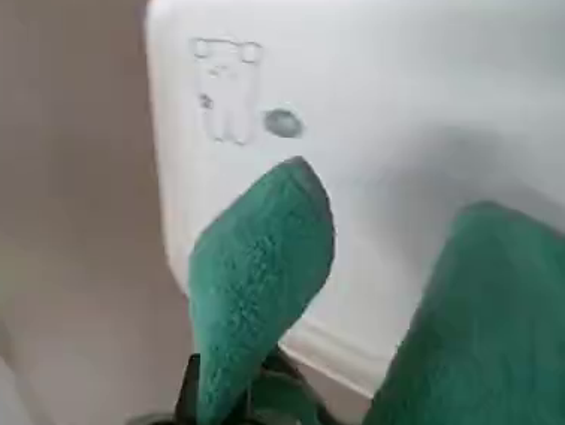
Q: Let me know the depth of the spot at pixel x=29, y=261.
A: 641 mm
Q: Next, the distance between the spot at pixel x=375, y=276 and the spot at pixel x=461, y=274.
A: 98 mm
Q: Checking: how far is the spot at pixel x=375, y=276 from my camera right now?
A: 311 mm
